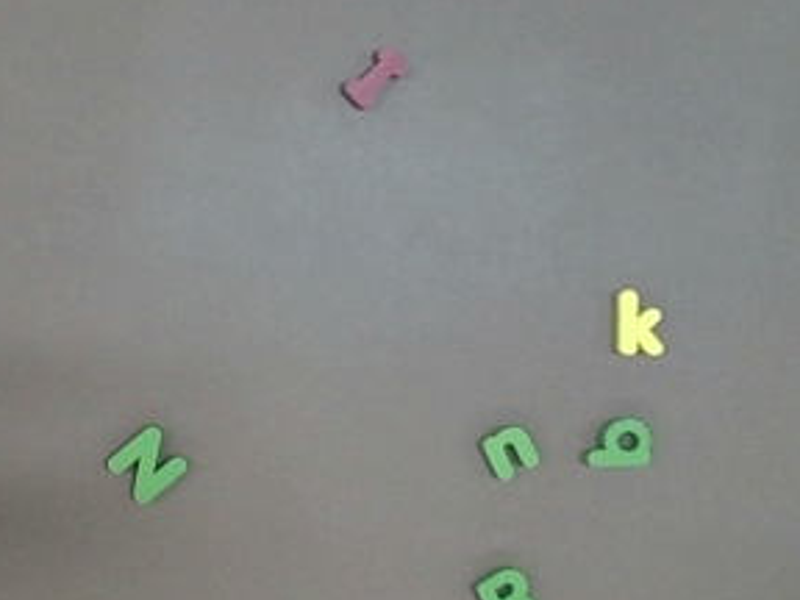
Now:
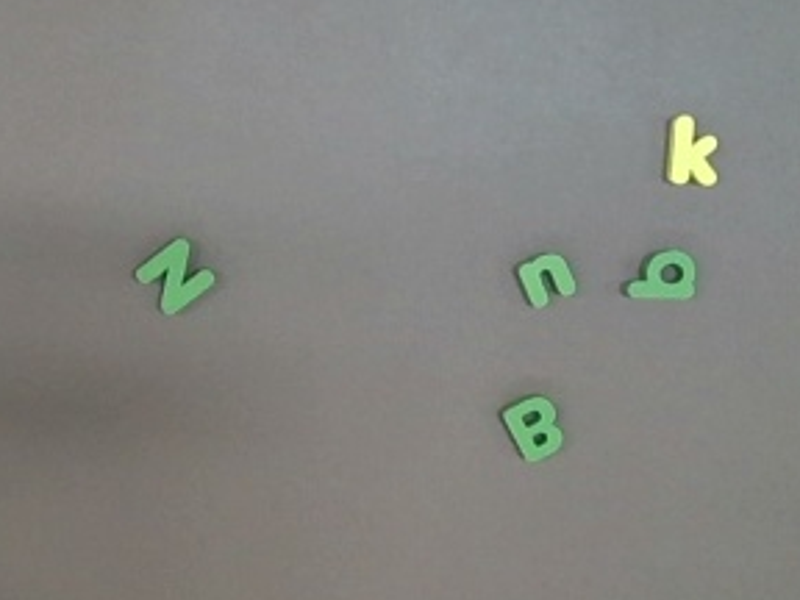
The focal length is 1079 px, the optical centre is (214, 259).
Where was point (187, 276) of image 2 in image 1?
[159, 464]
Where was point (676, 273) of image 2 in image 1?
[632, 440]
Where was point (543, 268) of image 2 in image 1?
[506, 441]
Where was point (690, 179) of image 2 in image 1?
[638, 349]
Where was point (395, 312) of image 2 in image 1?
[366, 490]
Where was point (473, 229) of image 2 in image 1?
[437, 405]
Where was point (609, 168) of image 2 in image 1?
[562, 341]
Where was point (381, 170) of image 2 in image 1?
[346, 352]
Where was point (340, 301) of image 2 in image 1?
[311, 482]
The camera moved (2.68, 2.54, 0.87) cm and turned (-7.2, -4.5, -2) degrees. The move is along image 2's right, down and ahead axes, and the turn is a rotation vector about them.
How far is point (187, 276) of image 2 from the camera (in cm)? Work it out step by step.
In image 1: (159, 464)
Lens distortion: small
Corrected for the turn = (159, 464) rotated by (7.2, 4.5, 2) degrees = (239, 325)
Shift in x = 239 - 187 = 52 px
Pixels from centre = 239 - 214 = 25 px
Depth = (focal length * move right - pixels from centre * move ahead) / shift = (1079 * 2.68 - 25 * 0.87) / 52 = (2891.72 - 21.75) / 52 = 2869.97 / 52 = 55.2 cm
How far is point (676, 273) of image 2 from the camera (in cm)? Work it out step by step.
In image 1: (632, 440)
Lens distortion: small
Corrected for the turn = (632, 440) rotated by (7.2, 4.5, 2) degrees = (722, 323)
Shift in y = 323 - 273 = 50 px
Pixels from centre = 323 - 259 = 64 px
Depth = (focal length * move down - pixels from centre * move ahead) / shift = (1079 * 2.54 - 64 * 0.87) / 50 = (2740.66 - 55.68) / 50 = 2684.98 / 50 = 53.7 cm
